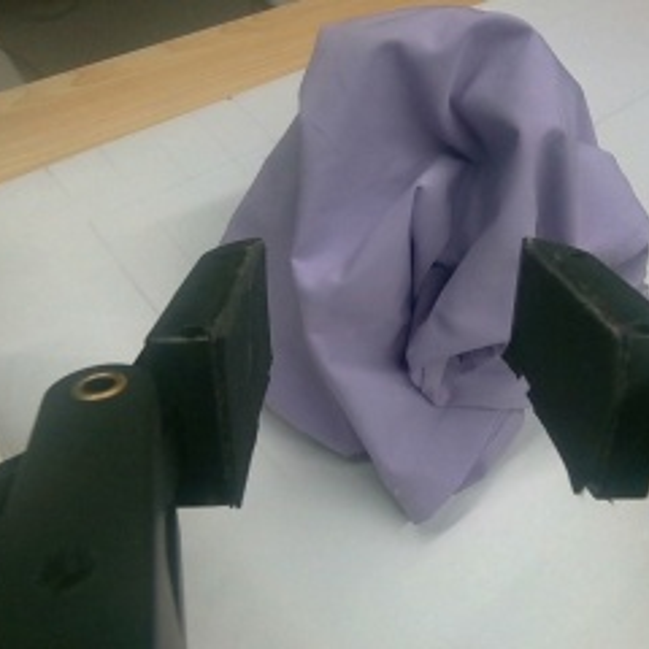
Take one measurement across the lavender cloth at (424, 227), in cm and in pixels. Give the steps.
Actual span ≈ 17.0 cm
Opposite edges: (273, 409), (558, 66)
Span in the image = √((558 − 273)² + (409 − 66)²) = 446 px
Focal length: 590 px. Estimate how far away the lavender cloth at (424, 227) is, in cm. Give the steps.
Depth = focal length × actual span ÷ span in the image = 590 × 17.0 ÷ 446 = 22.5 cm
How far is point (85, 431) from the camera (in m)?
0.068
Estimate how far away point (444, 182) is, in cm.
21.5
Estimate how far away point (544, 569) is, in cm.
24.3
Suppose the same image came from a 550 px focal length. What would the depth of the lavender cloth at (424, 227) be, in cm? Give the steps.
Depth = focal length × actual span ÷ span in the image = 550 × 17.0 ÷ 446 = 21.0 cm
